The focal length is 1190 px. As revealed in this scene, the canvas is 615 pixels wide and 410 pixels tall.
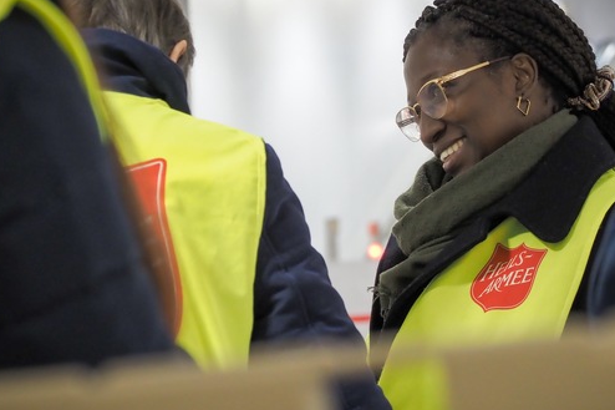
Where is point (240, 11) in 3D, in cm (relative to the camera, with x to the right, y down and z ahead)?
(-81, -235, 1443)

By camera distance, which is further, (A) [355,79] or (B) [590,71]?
(A) [355,79]

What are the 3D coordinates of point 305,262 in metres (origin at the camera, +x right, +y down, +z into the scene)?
(0.00, 0.09, 1.92)

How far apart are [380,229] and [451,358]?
1353 centimetres

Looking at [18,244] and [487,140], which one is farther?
[487,140]

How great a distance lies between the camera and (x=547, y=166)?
2402 mm

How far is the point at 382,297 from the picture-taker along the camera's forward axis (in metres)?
2.56

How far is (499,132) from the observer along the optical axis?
8.43 feet

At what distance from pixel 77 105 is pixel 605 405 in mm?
460

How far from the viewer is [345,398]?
81.7 inches

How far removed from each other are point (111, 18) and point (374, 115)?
12.5 meters

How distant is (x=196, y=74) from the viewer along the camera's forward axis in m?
14.4

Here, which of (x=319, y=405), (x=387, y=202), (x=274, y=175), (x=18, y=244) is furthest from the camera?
(x=387, y=202)

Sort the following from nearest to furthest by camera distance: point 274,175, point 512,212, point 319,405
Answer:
1. point 319,405
2. point 274,175
3. point 512,212

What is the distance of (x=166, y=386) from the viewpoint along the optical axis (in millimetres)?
388

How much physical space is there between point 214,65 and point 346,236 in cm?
260

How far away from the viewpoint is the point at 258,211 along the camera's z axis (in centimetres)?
187

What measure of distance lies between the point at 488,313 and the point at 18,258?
1.61 m

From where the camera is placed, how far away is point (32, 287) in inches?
27.3

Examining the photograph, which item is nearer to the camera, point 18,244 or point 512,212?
point 18,244

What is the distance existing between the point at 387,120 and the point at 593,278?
531 inches

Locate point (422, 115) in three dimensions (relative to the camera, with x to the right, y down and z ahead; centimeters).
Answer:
(26, -20, 269)

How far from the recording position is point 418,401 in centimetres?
233
